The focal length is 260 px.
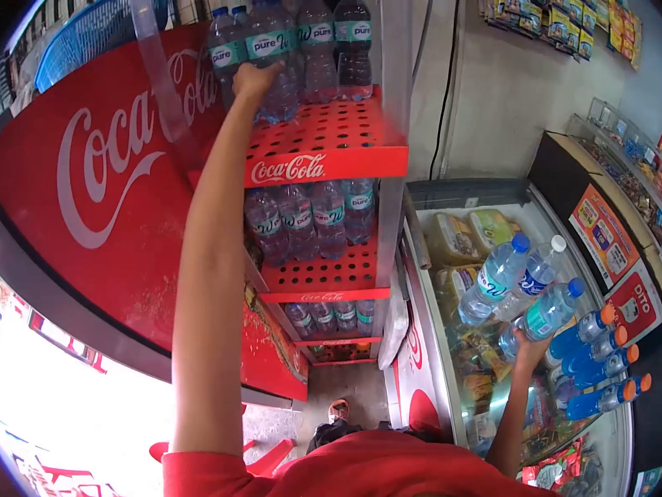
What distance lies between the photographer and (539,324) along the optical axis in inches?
12.64

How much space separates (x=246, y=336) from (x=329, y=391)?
859 millimetres

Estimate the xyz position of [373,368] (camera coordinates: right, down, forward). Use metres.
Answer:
(0.224, 0.647, 1.248)

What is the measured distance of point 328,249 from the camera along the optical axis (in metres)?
0.738

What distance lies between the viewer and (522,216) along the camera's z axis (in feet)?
2.805

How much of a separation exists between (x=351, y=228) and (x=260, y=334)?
40.4cm

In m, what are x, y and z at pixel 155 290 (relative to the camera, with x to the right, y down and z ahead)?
(-0.259, 0.062, 0.306)

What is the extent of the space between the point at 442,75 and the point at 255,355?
0.914 m

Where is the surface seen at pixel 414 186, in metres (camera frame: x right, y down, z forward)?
(0.316, -0.236, 0.908)

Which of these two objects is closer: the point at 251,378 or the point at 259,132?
the point at 259,132

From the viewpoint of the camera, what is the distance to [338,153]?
0.362 metres

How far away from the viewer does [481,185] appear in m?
0.839

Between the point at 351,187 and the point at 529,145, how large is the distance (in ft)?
2.517

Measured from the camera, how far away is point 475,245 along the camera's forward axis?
78.0cm

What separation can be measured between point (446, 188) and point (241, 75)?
31.98 inches

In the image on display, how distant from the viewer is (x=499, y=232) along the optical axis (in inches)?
31.47

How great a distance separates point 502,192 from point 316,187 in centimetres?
78.0

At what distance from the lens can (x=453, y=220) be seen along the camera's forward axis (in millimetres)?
864

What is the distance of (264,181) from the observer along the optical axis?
360 mm
